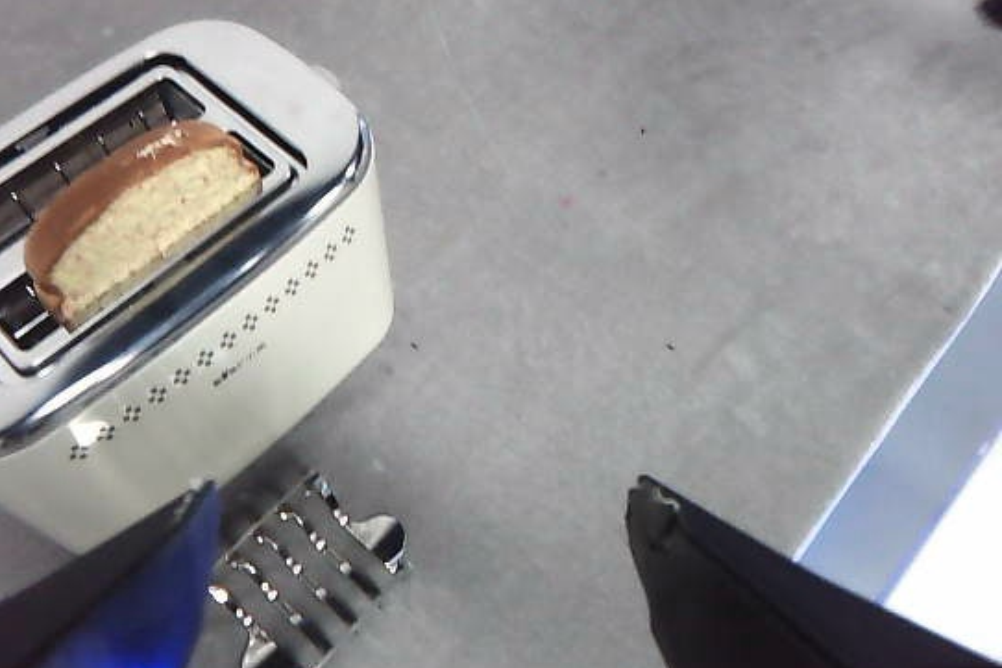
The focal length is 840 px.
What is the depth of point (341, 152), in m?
0.406
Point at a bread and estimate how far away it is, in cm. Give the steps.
Pixel: (178, 180)
Endpoints: (34, 281), (234, 139)
Size in pixels = √((234 − 34)² + (281 − 139)²) = 245 px
Actual size ≈ 9.9 cm
Depth = focal length × actual size / size in pixels = 840 × 9.9 / 245 = 33.9 cm
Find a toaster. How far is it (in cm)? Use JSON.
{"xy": [87, 424], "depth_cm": 36.1}
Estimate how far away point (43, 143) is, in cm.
41.8
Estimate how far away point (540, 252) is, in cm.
58.9
